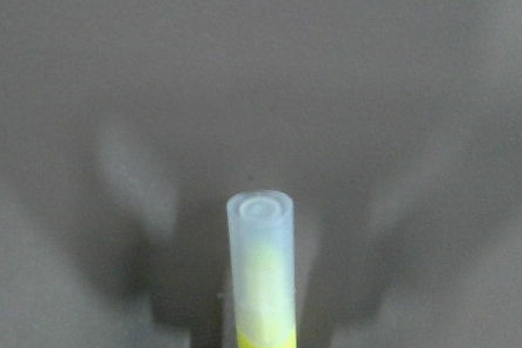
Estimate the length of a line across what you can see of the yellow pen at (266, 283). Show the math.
Actual span ≈ 1.5 cm
Endpoints: (234, 285), (294, 283)
Span in the image = √((294 − 234)² + (285 − 283)²) = 60 px
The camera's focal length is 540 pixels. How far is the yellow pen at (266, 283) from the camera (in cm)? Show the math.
Depth = focal length × actual span ÷ span in the image = 540 × 1.5 ÷ 60 = 13.5 cm
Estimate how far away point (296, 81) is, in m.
0.128
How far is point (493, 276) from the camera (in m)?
0.148
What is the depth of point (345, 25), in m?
0.124
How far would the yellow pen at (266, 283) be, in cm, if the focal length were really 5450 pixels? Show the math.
Depth = focal length × actual span ÷ span in the image = 5450 × 1.5 ÷ 60 = 136.2 cm
